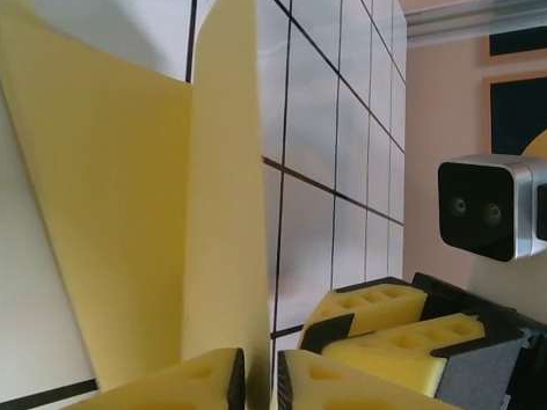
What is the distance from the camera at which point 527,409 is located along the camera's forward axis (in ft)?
0.584

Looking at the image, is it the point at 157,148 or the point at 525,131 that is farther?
the point at 525,131

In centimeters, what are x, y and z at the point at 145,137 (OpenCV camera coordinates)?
(-4.8, -2.5, 17.0)

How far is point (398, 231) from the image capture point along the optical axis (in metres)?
0.601

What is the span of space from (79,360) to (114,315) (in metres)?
0.018

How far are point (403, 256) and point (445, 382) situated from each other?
0.548 m

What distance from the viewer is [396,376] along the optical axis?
15.0cm

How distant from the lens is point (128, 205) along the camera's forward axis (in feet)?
0.531

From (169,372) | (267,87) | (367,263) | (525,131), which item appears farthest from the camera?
(525,131)

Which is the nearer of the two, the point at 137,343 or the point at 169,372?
the point at 169,372

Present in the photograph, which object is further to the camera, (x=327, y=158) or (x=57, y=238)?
(x=327, y=158)

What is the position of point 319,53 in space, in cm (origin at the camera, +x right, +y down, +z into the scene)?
(3.4, -11.2, 34.1)

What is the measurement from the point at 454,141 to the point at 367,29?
292mm

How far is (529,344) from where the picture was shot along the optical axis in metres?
0.175

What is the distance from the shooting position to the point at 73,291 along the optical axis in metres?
0.141

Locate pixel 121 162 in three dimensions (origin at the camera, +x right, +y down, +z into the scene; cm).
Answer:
(-5.4, -1.5, 15.9)

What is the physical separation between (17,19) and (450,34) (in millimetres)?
709

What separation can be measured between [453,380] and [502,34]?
68.5cm

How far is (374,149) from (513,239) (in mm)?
323

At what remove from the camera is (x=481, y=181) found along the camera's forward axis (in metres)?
0.189

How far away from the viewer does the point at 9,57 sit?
122mm

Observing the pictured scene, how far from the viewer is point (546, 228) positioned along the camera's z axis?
180 millimetres

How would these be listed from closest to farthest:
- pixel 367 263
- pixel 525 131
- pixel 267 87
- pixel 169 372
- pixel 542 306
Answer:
pixel 169 372 < pixel 542 306 < pixel 267 87 < pixel 367 263 < pixel 525 131
